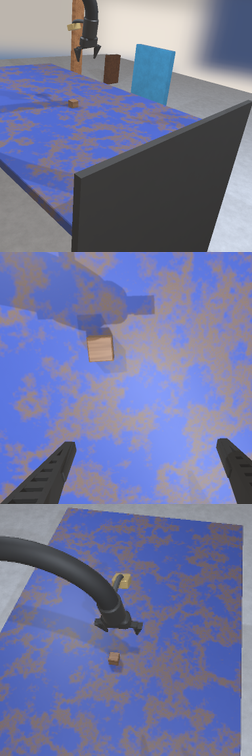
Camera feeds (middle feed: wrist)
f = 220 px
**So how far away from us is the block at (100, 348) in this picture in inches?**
I'd estimate 11.1 in.

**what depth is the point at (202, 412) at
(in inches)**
I'd estimate 13.6 in.

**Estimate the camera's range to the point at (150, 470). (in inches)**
Roughly 14.7 in from the viewpoint.

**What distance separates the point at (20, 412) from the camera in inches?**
Close to 13.3 in.

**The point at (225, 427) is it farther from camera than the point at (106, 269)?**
Yes.

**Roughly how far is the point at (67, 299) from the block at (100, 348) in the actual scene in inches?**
Around 3.2 in, point to point.

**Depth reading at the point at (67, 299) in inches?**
11.6 in or so.

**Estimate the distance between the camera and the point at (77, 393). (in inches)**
It's roughly 13.0 in from the lens.

